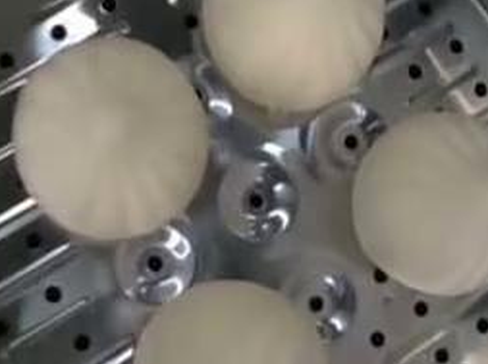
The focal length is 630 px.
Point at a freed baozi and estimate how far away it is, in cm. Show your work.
Position in the image: (108, 120)
Edge pixels: (65, 50), (154, 227)
Size in the image = √((154 - 65)² + (227 - 50)²) = 198 px
Actual size ≈ 7.0 cm
Depth = focal length · actual size / size in the image = 630 · 7.0 / 198 = 22.3 cm
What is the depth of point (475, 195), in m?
0.237
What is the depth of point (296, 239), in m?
0.274
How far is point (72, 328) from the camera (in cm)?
25.7
